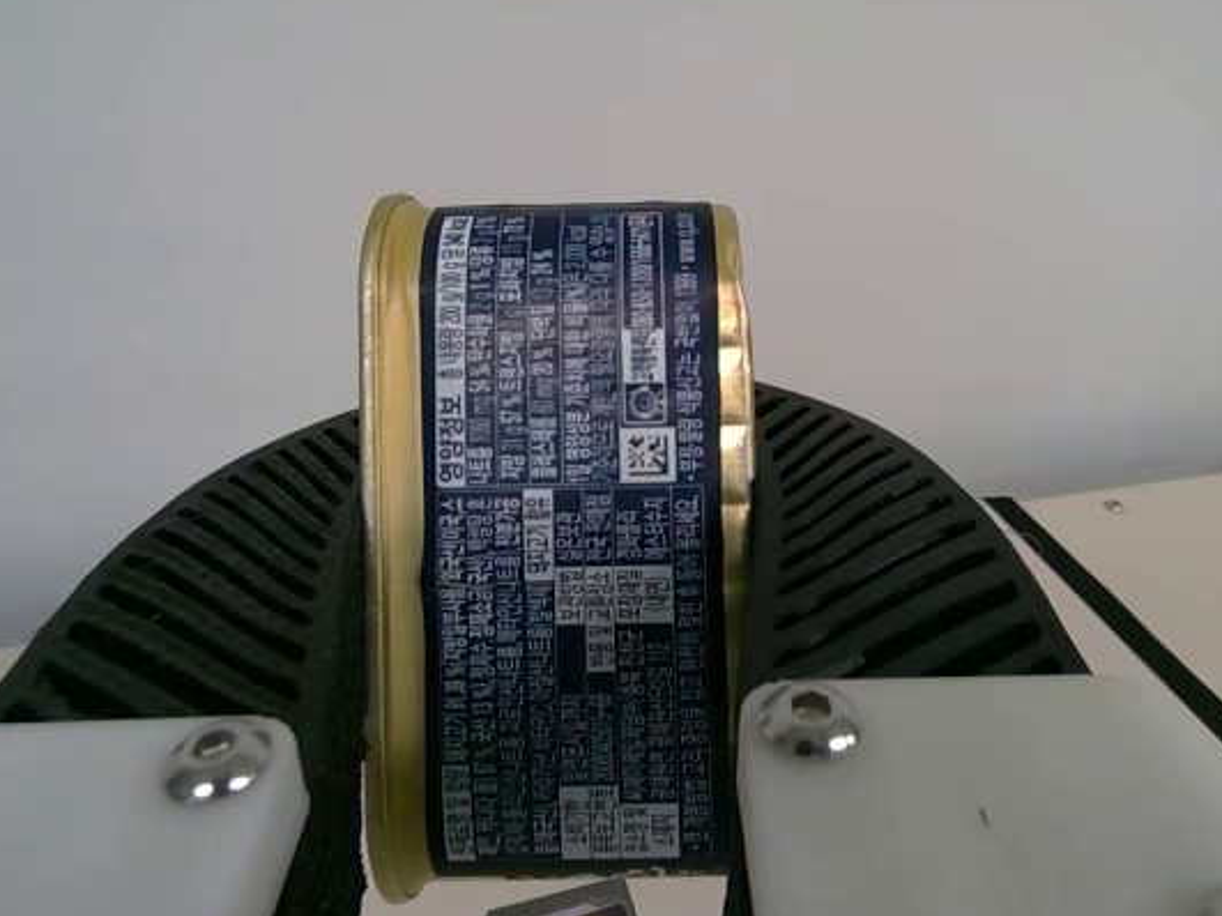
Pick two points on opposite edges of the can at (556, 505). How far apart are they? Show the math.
Physical size ~ 7.6 cm
Edges: (556, 205), (556, 873)
Size in the image = 873 - 205 = 668 px
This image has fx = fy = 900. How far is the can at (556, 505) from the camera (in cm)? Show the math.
Depth = focal length * physical size / size in the image = 900 * 7.6 / 668 = 10.2 cm
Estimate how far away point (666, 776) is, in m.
0.101
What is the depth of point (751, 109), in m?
0.498
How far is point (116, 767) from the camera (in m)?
0.062
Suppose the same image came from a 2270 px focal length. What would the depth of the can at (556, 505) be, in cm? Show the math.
Depth = focal length * physical size / size in the image = 2270 * 7.6 / 668 = 25.8 cm
